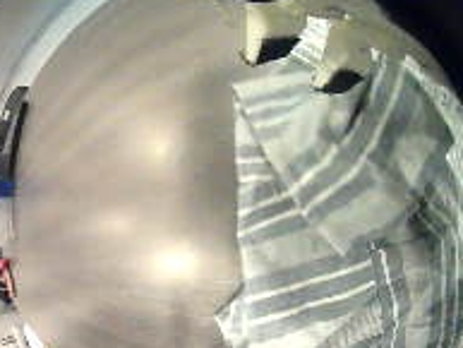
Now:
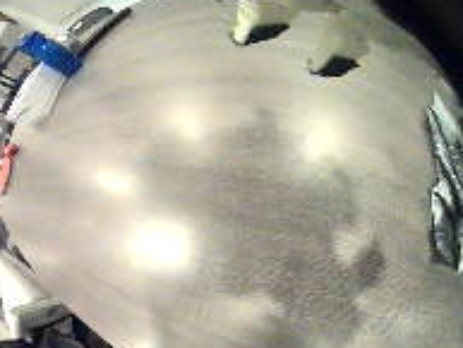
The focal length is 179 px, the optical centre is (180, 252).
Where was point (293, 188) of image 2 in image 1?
[136, 319]
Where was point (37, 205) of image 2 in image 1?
[37, 314]
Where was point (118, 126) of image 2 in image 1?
[49, 264]
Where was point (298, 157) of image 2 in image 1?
[131, 292]
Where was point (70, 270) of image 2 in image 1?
out of view
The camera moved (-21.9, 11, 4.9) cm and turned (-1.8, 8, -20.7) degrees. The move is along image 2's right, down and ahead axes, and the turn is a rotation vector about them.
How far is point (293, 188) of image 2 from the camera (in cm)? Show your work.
In image 1: (136, 319)
Lens distortion: too large to triangulate
Depth ≈ 15.2 cm
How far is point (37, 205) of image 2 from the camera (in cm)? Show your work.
In image 1: (37, 314)
Lens distortion: too large to triangulate
Depth ≈ 34.2 cm
